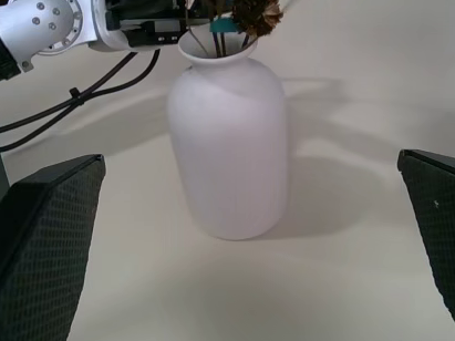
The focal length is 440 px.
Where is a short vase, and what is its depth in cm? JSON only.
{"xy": [228, 152], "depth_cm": 26.6}
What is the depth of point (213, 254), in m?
0.308
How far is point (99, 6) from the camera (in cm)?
32.9
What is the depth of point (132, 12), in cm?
27.6
